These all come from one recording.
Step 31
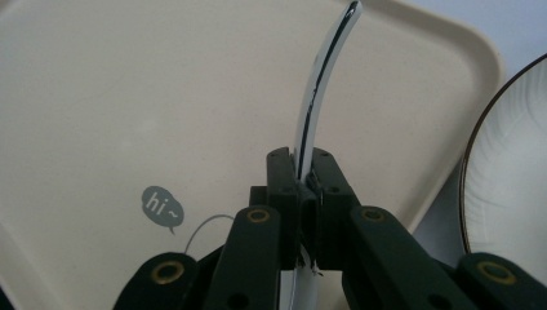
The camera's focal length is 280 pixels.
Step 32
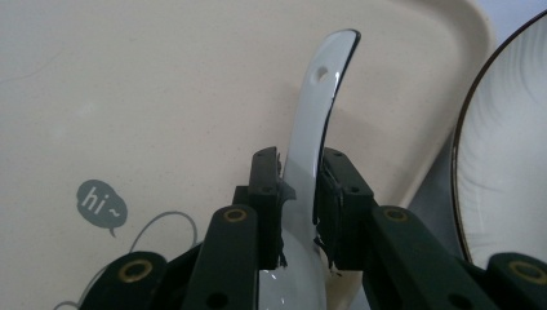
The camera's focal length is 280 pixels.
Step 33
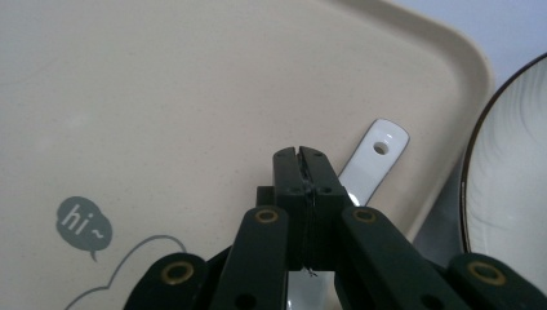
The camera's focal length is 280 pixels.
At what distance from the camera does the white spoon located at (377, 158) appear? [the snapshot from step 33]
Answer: approximately 12.8 centimetres
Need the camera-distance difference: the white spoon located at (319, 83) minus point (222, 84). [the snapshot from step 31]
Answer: approximately -9.1 centimetres
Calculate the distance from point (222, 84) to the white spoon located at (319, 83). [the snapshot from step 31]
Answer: approximately 10.5 centimetres
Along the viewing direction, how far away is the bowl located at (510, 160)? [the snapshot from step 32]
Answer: approximately 11.2 centimetres
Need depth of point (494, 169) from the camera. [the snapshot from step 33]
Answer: approximately 11.1 centimetres
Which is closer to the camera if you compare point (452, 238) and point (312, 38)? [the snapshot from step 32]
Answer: point (452, 238)
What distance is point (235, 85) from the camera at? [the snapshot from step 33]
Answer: approximately 15.0 centimetres
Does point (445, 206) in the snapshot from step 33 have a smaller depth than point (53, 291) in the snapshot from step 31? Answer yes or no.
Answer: yes
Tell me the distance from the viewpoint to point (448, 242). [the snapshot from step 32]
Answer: approximately 11.4 centimetres
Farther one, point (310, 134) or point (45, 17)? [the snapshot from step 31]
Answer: point (45, 17)
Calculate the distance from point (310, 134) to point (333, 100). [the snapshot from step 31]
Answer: approximately 7.8 centimetres
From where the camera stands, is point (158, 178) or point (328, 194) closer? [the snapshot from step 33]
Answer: point (328, 194)
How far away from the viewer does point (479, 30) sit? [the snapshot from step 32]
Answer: approximately 13.0 centimetres
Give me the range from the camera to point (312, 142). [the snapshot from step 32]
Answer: approximately 8.1 centimetres
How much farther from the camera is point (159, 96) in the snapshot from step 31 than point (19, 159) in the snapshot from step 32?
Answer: 4.1 centimetres
